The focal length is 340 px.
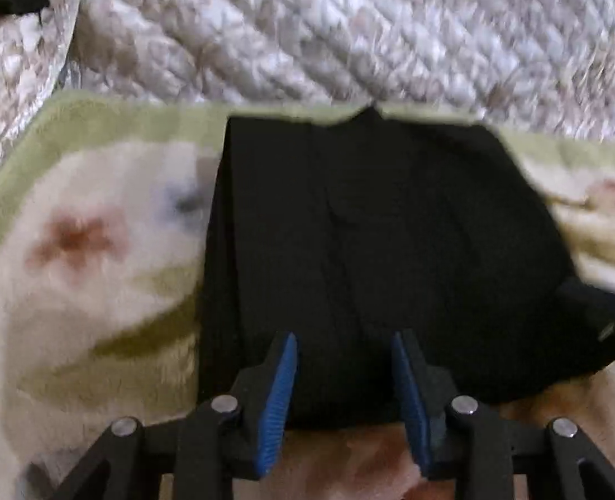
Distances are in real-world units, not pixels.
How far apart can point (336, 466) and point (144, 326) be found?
0.358ft

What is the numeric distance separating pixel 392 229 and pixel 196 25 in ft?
0.87

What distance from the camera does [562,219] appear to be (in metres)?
0.23

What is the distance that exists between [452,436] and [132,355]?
0.14 metres

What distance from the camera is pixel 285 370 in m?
0.10

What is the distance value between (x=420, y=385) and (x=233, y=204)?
0.13m

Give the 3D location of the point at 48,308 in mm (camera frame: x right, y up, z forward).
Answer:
(-138, -30, 142)

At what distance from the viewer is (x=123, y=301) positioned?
157 millimetres

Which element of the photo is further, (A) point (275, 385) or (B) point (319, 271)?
(B) point (319, 271)

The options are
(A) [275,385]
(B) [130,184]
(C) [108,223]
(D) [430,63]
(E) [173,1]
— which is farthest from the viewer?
(D) [430,63]

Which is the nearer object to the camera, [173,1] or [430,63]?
[173,1]

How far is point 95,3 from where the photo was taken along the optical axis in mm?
216

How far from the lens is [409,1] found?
0.27 m

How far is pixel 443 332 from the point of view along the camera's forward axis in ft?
0.44

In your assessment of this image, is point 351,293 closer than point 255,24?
Yes

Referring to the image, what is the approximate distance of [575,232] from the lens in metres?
0.22

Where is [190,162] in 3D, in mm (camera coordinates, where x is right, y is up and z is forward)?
(-87, 63, 237)

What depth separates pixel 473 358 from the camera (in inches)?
4.97

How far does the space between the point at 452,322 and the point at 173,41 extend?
329 millimetres

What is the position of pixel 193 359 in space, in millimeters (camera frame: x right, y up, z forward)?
(-54, -50, 148)

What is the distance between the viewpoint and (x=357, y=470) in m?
0.12

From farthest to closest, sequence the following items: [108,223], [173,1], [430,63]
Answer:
1. [430,63]
2. [173,1]
3. [108,223]

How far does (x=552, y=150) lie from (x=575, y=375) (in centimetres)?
29.2
